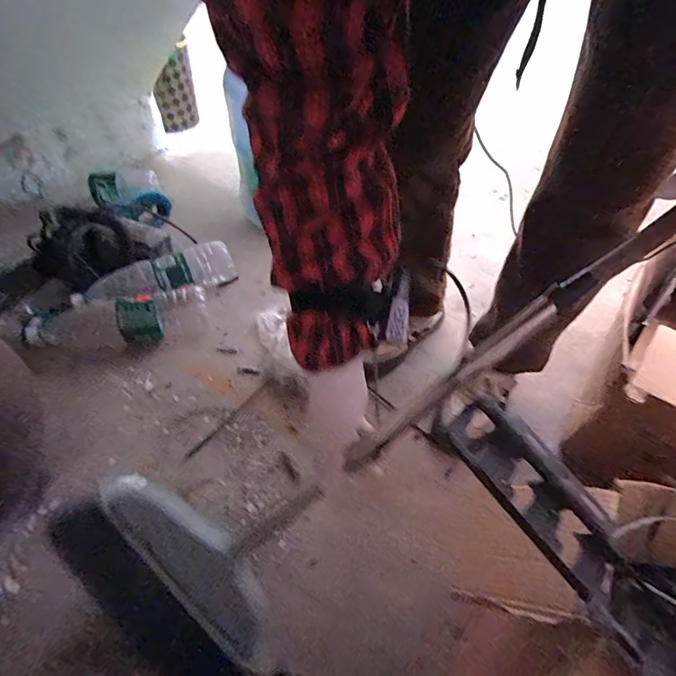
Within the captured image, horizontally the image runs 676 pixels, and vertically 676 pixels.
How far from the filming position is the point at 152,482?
2.053 feet

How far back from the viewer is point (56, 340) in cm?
74.7

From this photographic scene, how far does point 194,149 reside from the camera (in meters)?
1.437

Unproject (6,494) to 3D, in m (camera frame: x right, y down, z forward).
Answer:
(-0.489, 0.231, 0.603)

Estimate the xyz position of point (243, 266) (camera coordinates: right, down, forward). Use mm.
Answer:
(-223, -169, 963)

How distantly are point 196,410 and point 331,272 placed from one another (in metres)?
0.479

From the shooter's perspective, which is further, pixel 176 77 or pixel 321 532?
pixel 176 77

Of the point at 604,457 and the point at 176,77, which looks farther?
the point at 176,77

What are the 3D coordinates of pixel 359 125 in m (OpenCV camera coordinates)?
(0.015, -0.150, 0.288)

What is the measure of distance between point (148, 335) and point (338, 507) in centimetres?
47.6

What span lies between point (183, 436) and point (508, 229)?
3.349 ft

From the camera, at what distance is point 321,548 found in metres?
0.580

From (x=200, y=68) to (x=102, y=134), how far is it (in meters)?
0.413

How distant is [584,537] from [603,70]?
0.456 m

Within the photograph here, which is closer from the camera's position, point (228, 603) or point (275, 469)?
point (228, 603)

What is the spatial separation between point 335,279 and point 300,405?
396 mm

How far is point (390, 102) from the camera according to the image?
28.8 cm

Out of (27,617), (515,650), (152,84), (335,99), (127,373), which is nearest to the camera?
(335,99)

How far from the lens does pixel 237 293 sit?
920mm

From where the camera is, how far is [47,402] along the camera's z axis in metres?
0.676

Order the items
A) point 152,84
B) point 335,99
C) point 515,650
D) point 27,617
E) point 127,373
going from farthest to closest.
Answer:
point 152,84
point 127,373
point 27,617
point 515,650
point 335,99

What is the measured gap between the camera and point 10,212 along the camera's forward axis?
3.548 feet

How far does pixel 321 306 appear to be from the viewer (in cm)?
35.9
